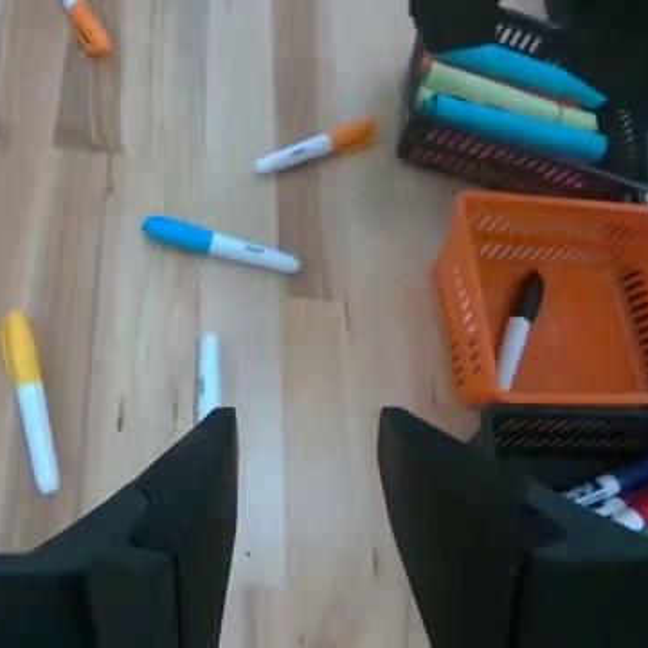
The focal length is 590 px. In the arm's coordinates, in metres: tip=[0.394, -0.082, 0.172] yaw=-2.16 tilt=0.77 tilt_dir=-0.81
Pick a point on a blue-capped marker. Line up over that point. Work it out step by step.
Blue-capped marker: at (175, 233)
Spot straight below the gripper: (194, 511)
Offset right in the picture ≈ -0.017 m
Offset up in the picture ≈ 0.142 m
Picture right, in the arm's axes = (cos(yaw), sin(yaw)) = (cos(-2.16), sin(-2.16)) = (-0.556, -0.831)
Picture up, in the arm's axes = (-sin(yaw), cos(yaw)) = (0.831, -0.556)
Move = offset right · picture right + offset up · picture up = -0.017 · (-0.556, -0.831) + 0.142 · (0.831, -0.556) = (0.127, -0.065) m
Goal = tip + move = (0.394, -0.082) + (0.127, -0.065) = (0.521, -0.147) m
Distance to move = √(0.127² + (-0.065)²) = 0.143 m
Lined up before the move (within 0.02 m)? 0.143 ≥ 0.02, so no
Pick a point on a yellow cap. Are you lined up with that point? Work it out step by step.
Yellow cap: at (20, 353)
Spot straight below the gripper: (194, 511)
Offset right in the picture ≈ -0.086 m
Offset up in the picture ≈ 0.070 m
Picture right, in the arm's axes = (cos(yaw), sin(yaw)) = (cos(-2.16), sin(-2.16)) = (-0.556, -0.831)
Picture up, in the arm's axes = (-sin(yaw), cos(yaw)) = (0.831, -0.556)
Move = offset right · picture right + offset up · picture up = -0.086 · (-0.556, -0.831) + 0.070 · (0.831, -0.556) = (0.106, 0.033) m
Goal = tip + move = (0.394, -0.082) + (0.106, 0.033) = (0.500, -0.049) m
Distance to move = √(0.106² + 0.033²) = 0.111 m
Lined up (within 0.02 m)? 0.111 ≥ 0.02, so no
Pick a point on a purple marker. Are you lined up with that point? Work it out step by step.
Purple marker: at (632, 476)
Spot straight below the gripper: (194, 511)
Offset right in the picture ≈ 0.228 m
Offset up in the picture ≈ 0.020 m
Picture right, in the arm's axes = (cos(yaw), sin(yaw)) = (cos(-2.16), sin(-2.16)) = (-0.556, -0.831)
Picture up, in the arm's axes = (-sin(yaw), cos(yaw)) = (0.831, -0.556)
Move = offset right · picture right + offset up · picture up = 0.228 · (-0.556, -0.831) + 0.020 · (0.831, -0.556) = (-0.110, -0.201) m
Goal = tip + move = (0.394, -0.082) + (-0.110, -0.201) = (0.284, -0.283) m
Distance to move = √((-0.110)² + (-0.201)²) = 0.229 m
Lined up (within 0.02 m)? 0.229 ≥ 0.02, so no
